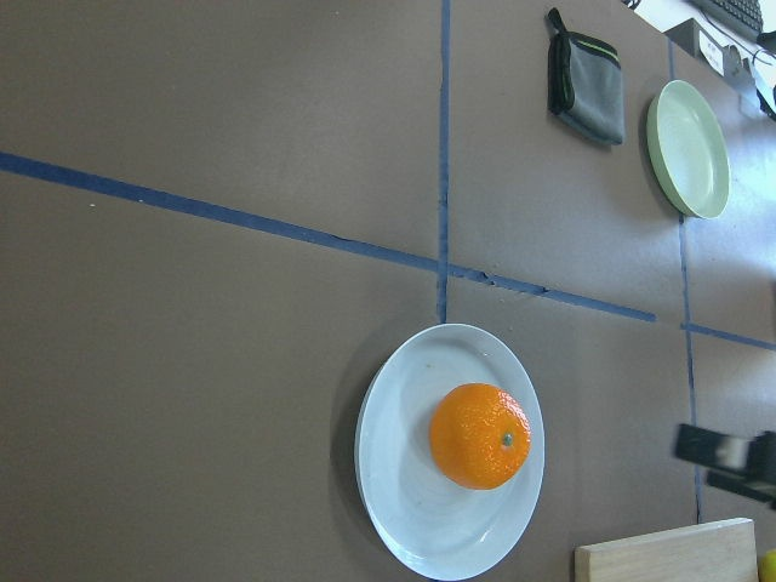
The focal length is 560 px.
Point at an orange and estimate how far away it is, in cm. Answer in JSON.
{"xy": [478, 431], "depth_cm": 39.8}
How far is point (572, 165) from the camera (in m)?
0.60
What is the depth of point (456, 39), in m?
0.52
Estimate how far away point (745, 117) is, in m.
0.91
